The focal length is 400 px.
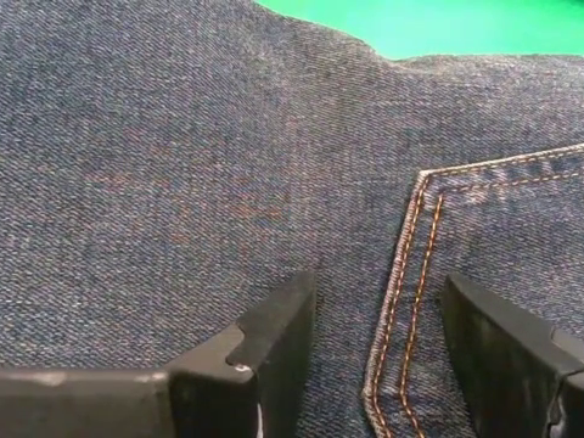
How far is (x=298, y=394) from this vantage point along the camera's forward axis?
87 mm

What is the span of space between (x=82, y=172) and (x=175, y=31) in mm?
58

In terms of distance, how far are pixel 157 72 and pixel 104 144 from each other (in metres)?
0.030

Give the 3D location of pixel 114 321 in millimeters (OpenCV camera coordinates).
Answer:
(-45, 26, 104)

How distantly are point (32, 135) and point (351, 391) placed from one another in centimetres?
11.6

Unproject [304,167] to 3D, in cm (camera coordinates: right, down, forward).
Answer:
(0.4, -1.6, 12.6)

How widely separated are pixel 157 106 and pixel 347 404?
10.4 cm

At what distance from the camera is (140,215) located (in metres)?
0.116

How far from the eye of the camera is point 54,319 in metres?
0.104

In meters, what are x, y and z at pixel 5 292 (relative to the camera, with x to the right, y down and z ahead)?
(-0.072, 0.019, 0.106)

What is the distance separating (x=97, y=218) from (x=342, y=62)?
0.096 metres

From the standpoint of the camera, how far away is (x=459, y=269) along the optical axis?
4.19 inches

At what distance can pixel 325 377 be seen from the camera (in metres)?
0.096

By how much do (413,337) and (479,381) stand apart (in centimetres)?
2.4

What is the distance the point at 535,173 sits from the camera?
119 mm

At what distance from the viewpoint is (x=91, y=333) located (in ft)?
0.338

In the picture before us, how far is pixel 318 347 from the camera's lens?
0.099 metres

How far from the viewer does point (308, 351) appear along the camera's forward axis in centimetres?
9.4
